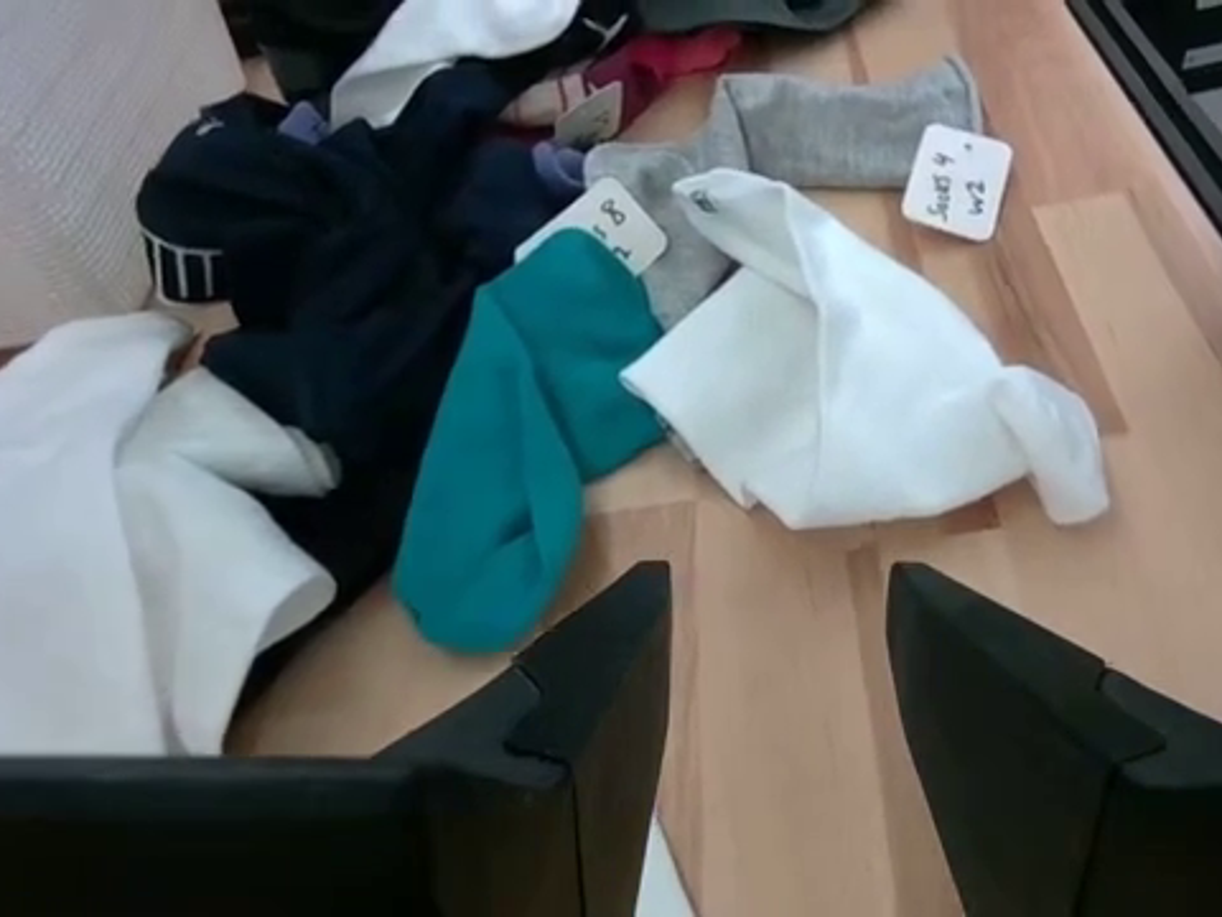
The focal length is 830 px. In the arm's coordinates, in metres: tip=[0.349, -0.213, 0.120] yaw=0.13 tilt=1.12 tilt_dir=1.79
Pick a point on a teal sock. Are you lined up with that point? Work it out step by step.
Teal sock: at (520, 447)
Where the gripper would land, going straight down: (834, 874)
Gap right in the image ≈ -0.083 m
Gap up in the image ≈ 0.121 m
Image right, in the arm's axes = (cos(yaw), sin(yaw)) = (cos(0.13), sin(0.13)) = (0.992, 0.130)
Image up, in the arm's axes = (-sin(yaw), cos(yaw)) = (-0.130, 0.992)
Move = gap right · image right + gap up · image up = -0.083 · (0.992, 0.130) + 0.121 · (-0.130, 0.992) = (-0.098, 0.109) m
Goal = tip + move = (0.349, -0.213) + (-0.098, 0.109) = (0.251, -0.104) m
Distance to move = √((-0.098)² + 0.109²) = 0.147 m
Lined up (within 0.02 m)? 0.147 ≥ 0.02, so no
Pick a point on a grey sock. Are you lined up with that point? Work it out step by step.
Grey sock: at (813, 128)
Where the gripper would land, going straight down: (834, 874)
Gap right in the image ≈ 0.023 m (measured parallel to the ground, though from here the point appears left of the landing spot)
Gap up in the image ≈ 0.265 m
Image right, in the arm's axes = (cos(yaw), sin(yaw)) = (cos(0.13), sin(0.13)) = (0.992, 0.130)
Image up, in the arm's axes = (-sin(yaw), cos(yaw)) = (-0.130, 0.992)
Move = gap right · image right + gap up · image up = 0.023 · (0.992, 0.130) + 0.265 · (-0.130, 0.992) = (-0.012, 0.266) m
Goal = tip + move = (0.349, -0.213) + (-0.012, 0.266) = (0.337, 0.053) m
Distance to move = √((-0.012)² + 0.266²) = 0.266 m
Lined up (within 0.02 m)? 0.266 ≥ 0.02, so no
